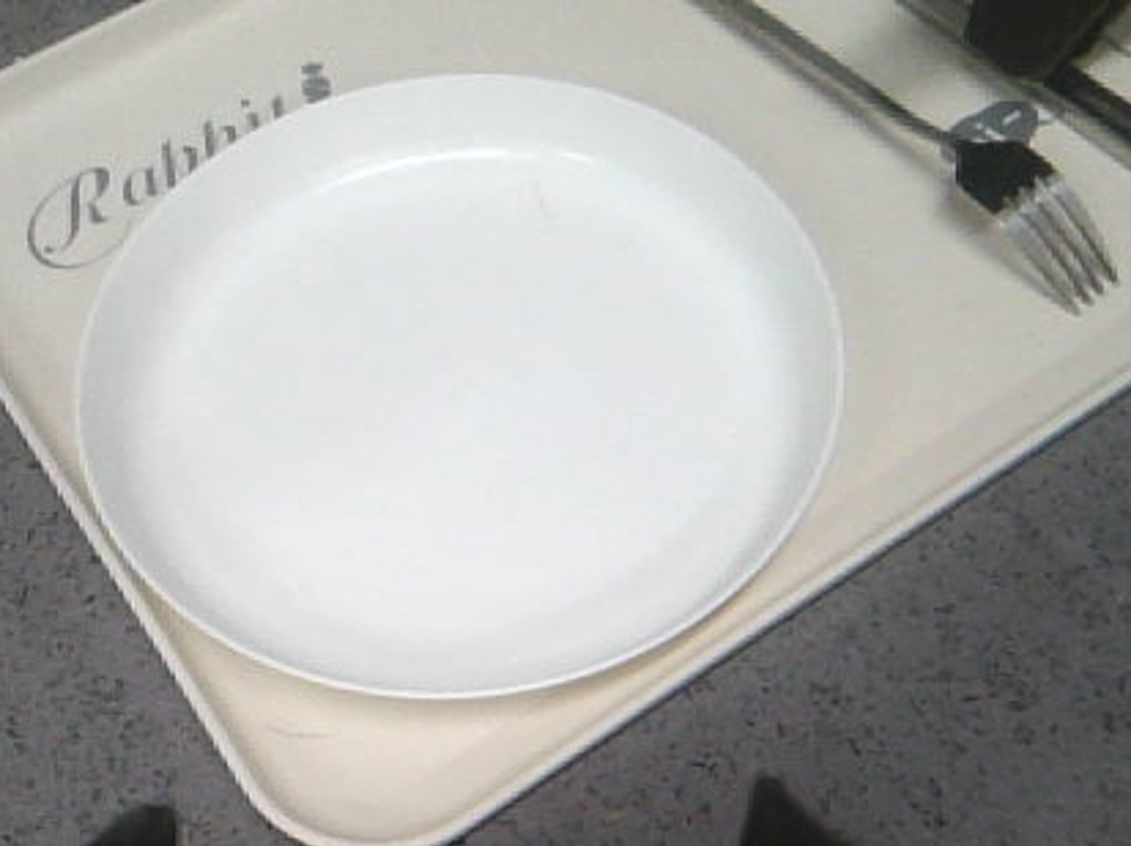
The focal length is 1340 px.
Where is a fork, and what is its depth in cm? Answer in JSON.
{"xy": [1006, 179], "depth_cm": 34.3}
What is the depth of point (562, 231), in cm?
35.7
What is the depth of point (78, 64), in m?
0.396
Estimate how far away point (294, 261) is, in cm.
35.9
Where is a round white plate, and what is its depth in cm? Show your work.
Pixel: (458, 384)
Opposite edges: (80, 387), (839, 387)
Span in the image = 839 - 80 = 759 px
Actual span: about 18.0 cm
Distance from the camera = focal length * actual span / span in the image = 1340 * 18.0 / 759 = 31.8 cm
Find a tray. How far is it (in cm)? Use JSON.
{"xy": [20, 179], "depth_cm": 38.3}
